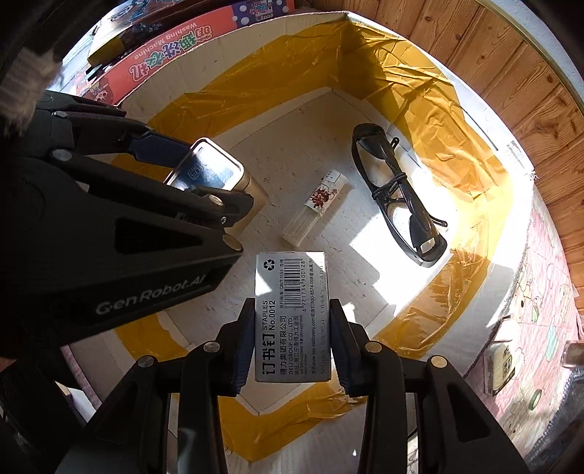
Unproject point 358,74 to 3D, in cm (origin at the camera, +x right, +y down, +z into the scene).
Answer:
(7.1, -18.0, 17.2)

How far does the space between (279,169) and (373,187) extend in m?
0.09

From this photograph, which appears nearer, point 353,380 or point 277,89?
point 353,380

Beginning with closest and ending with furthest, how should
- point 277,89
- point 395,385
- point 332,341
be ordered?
point 395,385
point 332,341
point 277,89

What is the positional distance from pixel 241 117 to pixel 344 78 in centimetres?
12.2

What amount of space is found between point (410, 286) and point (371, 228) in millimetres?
66

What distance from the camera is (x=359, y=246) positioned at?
19.6cm

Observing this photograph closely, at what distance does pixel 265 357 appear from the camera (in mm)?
100

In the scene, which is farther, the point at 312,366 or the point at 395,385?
the point at 312,366

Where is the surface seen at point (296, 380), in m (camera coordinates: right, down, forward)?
(0.003, 0.064, 0.096)

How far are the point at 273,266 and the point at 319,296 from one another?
2.8 cm

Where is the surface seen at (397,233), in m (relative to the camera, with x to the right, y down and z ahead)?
(0.099, -0.014, 0.190)

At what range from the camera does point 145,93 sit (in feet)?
0.37

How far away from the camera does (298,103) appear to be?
221mm

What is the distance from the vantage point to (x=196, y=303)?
0.18 metres

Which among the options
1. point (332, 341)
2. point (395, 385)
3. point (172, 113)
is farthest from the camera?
point (172, 113)

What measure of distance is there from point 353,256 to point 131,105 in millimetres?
228

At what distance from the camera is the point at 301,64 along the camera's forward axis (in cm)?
17.7

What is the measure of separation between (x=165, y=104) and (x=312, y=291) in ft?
0.60

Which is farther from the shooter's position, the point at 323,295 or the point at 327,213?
the point at 327,213

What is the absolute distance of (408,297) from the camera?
184 millimetres

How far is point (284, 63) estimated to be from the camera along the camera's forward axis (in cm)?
17.2

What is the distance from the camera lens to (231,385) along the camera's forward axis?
0.06 meters
